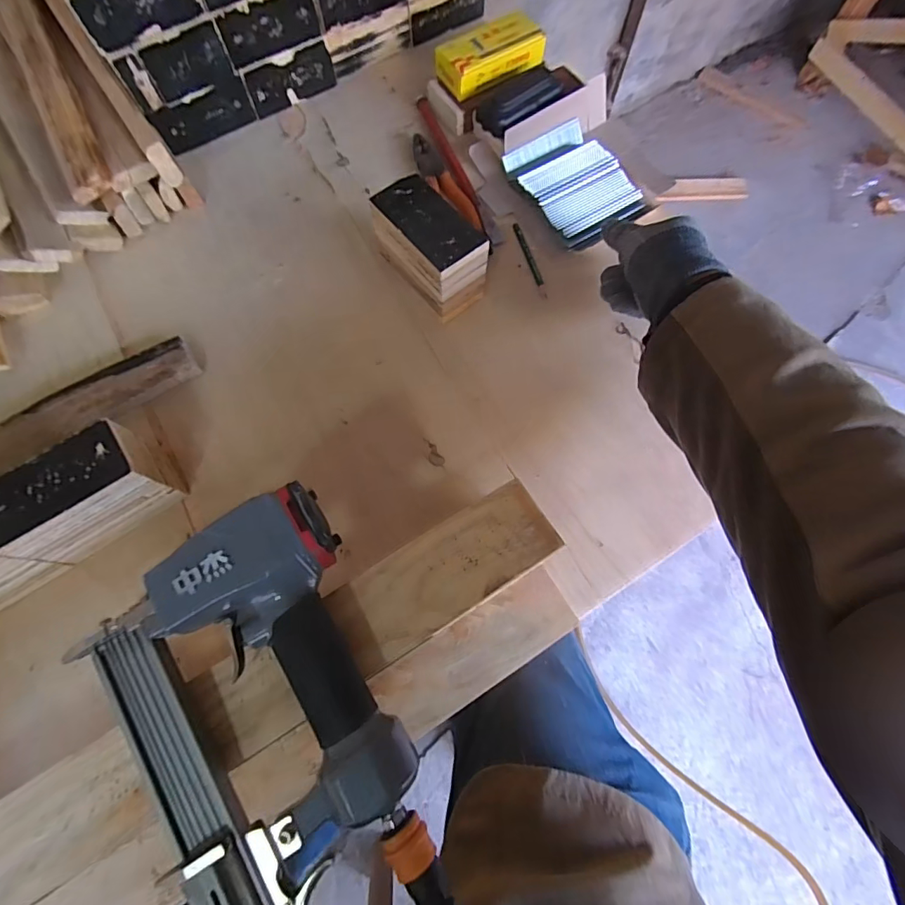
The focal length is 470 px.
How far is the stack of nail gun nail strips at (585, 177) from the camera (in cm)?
56.2
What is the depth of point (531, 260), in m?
0.546
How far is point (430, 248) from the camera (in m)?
0.470
